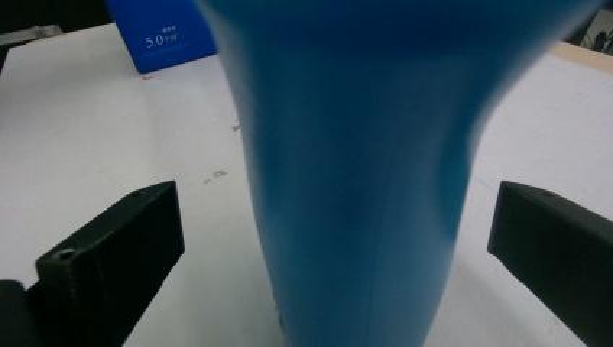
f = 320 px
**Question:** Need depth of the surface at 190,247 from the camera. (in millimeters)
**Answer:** 176mm from the camera.

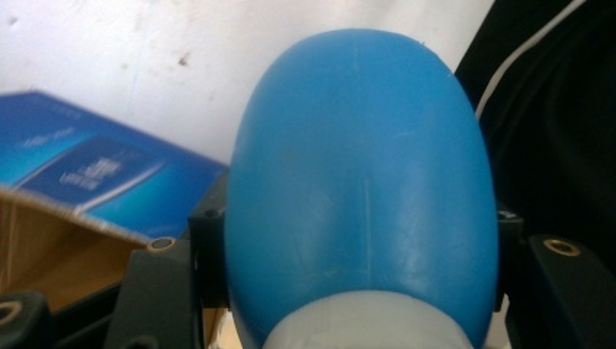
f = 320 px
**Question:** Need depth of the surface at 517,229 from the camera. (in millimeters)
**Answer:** 78mm from the camera.

